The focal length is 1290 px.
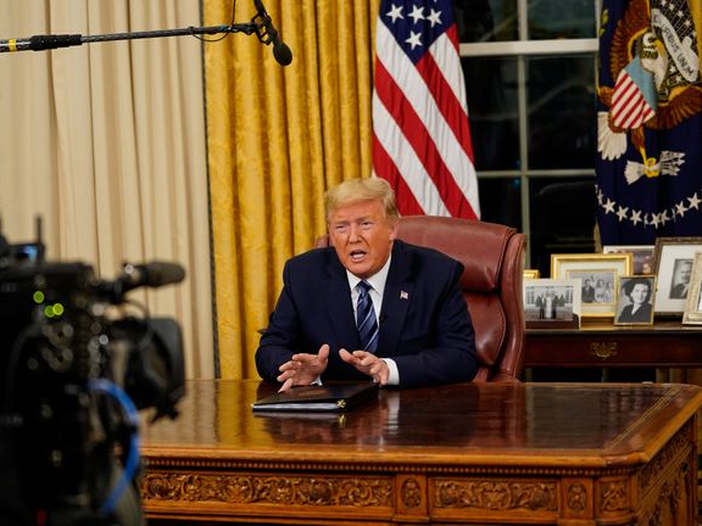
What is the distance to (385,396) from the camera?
3377 millimetres

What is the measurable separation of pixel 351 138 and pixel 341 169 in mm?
142

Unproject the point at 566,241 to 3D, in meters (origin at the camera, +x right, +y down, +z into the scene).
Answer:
(0.93, -0.09, 5.61)

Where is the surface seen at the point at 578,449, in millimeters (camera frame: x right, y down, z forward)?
(453, 373, 2572)

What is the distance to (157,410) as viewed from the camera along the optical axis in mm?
1562

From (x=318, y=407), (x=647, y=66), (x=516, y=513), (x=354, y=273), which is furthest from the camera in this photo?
(x=647, y=66)

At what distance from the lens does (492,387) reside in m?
3.48

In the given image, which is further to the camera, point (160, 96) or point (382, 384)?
point (160, 96)

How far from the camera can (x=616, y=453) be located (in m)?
2.53

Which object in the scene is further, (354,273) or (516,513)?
(354,273)

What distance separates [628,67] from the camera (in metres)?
5.06

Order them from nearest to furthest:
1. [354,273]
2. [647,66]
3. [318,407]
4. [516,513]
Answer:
[516,513]
[318,407]
[354,273]
[647,66]

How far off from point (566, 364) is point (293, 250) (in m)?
1.34

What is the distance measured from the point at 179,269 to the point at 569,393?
75.8 inches

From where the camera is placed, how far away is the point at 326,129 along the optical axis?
534cm

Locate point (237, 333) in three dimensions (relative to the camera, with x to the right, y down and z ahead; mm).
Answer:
(-481, 296, 5430)

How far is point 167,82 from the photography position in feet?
18.2

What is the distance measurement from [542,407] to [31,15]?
11.3 feet

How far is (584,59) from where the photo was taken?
5.56m

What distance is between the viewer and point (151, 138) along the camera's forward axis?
5538 mm

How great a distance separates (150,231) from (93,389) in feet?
13.9

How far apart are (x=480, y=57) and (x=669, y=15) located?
90 cm
